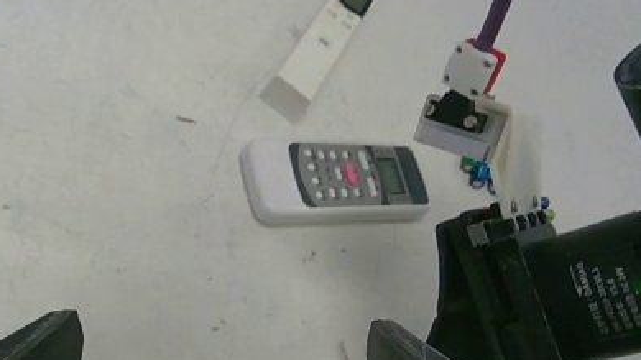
Question: lateral offset of the remote control at pixel (299, 183) from the gripper fingers?
Answer: From here, 0.036 metres to the right.

Question: Determine if the end effector, advanced 0.1 metres along its pointing direction, would still be short of the remote control at pixel (299, 183).
Answer: yes

